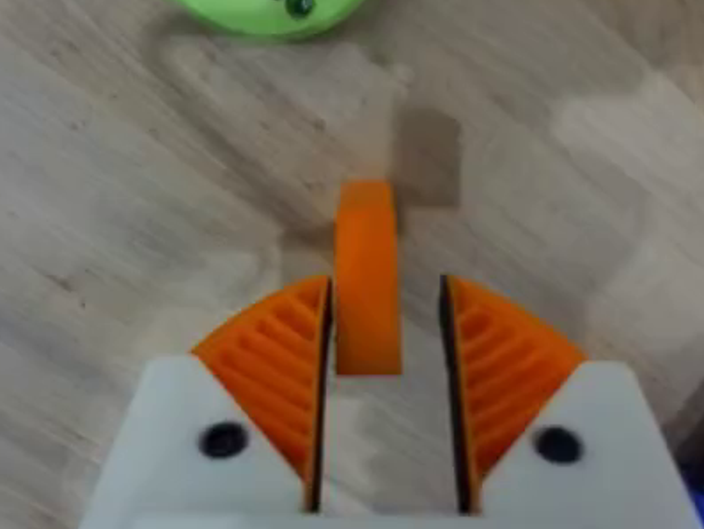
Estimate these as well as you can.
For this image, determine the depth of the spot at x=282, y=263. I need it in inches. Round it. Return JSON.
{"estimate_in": 11}
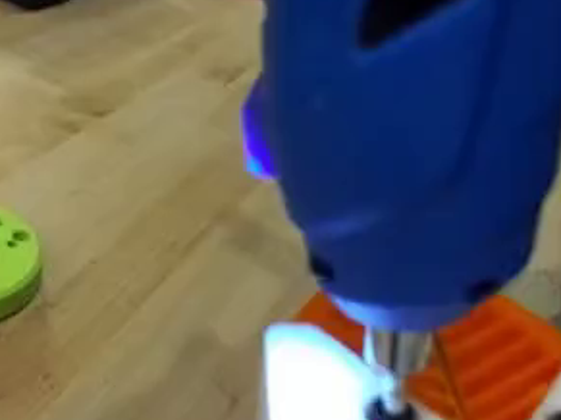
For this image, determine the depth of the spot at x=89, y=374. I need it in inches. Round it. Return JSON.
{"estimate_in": 14}
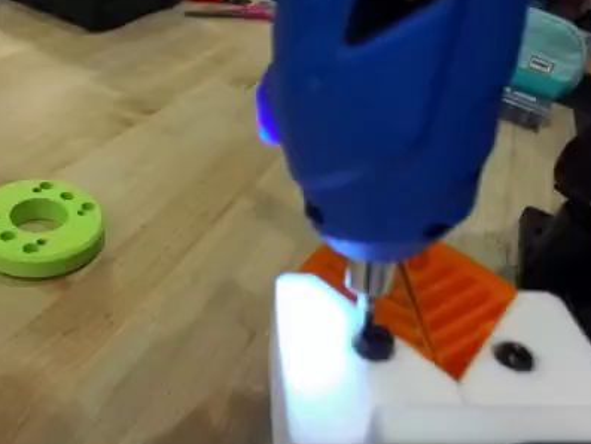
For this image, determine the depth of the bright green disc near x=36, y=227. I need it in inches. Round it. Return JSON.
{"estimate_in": 15}
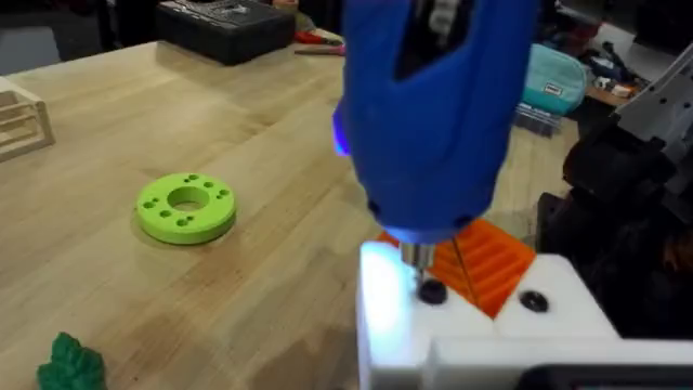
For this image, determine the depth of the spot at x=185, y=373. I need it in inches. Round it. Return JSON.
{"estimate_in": 11}
